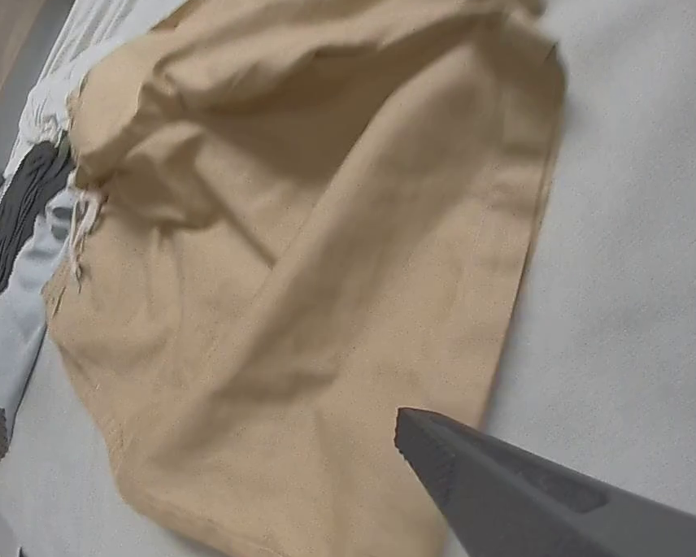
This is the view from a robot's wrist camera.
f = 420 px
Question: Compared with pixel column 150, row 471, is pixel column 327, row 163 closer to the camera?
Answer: no

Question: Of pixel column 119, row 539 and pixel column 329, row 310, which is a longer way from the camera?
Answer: pixel column 119, row 539

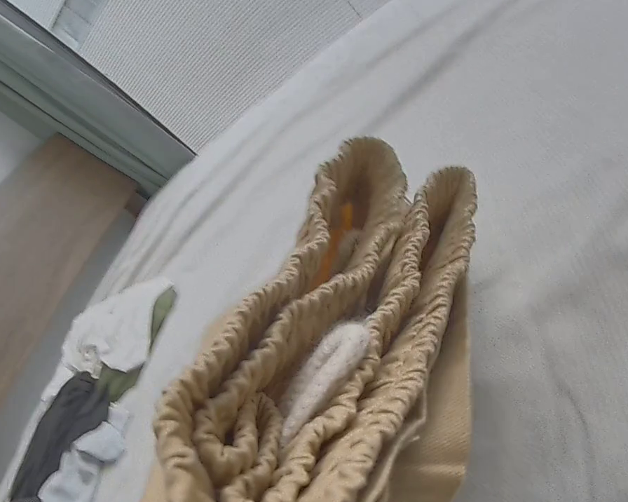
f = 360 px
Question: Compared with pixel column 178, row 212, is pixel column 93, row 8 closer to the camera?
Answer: no

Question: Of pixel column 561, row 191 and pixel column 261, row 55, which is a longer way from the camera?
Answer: pixel column 261, row 55

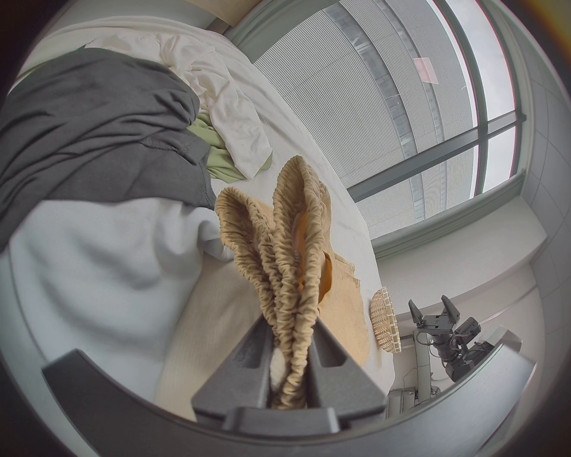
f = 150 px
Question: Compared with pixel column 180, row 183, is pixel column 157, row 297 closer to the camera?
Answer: yes

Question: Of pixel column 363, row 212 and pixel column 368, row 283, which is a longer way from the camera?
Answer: pixel column 363, row 212

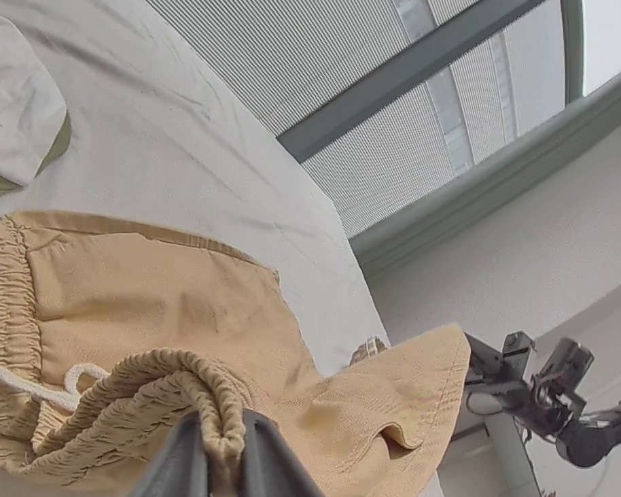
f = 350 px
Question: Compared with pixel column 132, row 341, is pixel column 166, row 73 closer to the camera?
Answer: no

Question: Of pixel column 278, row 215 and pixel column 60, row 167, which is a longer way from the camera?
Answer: pixel column 278, row 215

